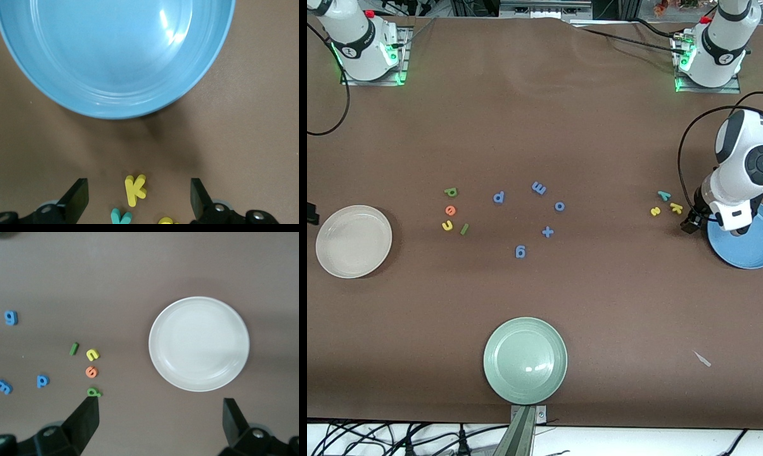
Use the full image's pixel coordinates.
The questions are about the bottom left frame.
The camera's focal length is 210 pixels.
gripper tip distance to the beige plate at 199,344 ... 28 cm
